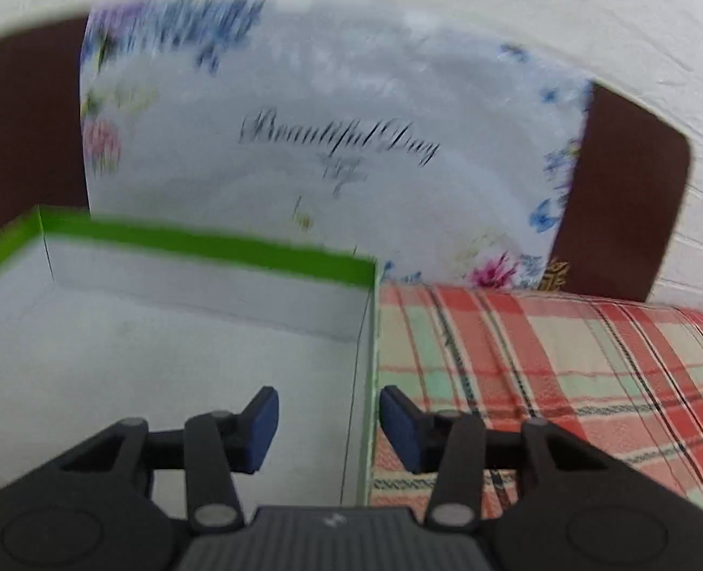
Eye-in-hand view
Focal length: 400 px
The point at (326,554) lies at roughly 0.046 metres from the camera.
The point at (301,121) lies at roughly 0.309 metres from the camera.
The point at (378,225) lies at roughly 0.360 metres from the camera.
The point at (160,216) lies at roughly 0.322 metres from the camera.
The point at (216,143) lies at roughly 0.299 metres from the camera.
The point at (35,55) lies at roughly 0.234 metres from the camera.
